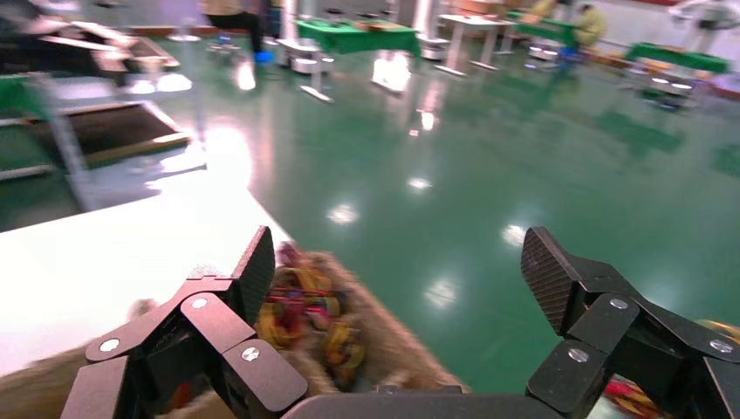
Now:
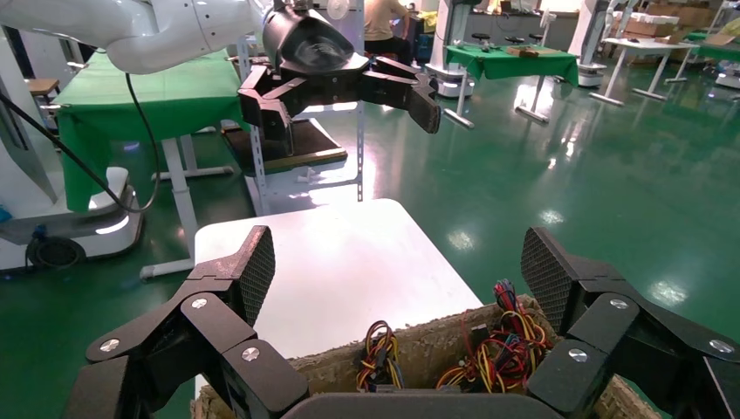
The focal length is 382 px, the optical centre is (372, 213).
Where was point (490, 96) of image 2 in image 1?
[351, 71]
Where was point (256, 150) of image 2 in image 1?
[65, 142]
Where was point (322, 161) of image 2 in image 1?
[161, 149]
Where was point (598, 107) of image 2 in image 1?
[445, 79]
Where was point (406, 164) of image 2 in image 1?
[266, 145]
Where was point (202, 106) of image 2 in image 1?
out of view
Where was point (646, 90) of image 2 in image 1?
[481, 62]
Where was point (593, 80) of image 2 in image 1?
[438, 54]
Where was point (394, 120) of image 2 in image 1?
[253, 100]
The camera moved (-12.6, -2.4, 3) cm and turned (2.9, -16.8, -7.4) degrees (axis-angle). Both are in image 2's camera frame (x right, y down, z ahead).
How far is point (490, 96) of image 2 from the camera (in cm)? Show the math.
Same point in image 1: (351, 71)
Lens distortion: small
Without the rotation = (351, 71) rotated by (-2.9, 16.8, 7.4) degrees = (482, 94)
Parallax in x = 482 − 490 = -8 px, too small to triangulate
Depth by eye ≈ 437.0 cm
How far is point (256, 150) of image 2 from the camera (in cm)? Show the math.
Same point in image 1: (65, 142)
Lens distortion: small
Without the rotation = (65, 142) rotated by (-2.9, 16.8, 7.4) degrees = (227, 145)
Parallax in x = 227 − 256 = -29 px
Pixels from centre = 227 − 372 = -145 px
Depth = (focal length × move right − pixels from centre × move ahead) / parallax = (382 × (-12.6) − (-145) × 3) / (-29) = (-4813.2 − (-435)) / (-29) = -4378.2 / (-29) = 151.0 cm
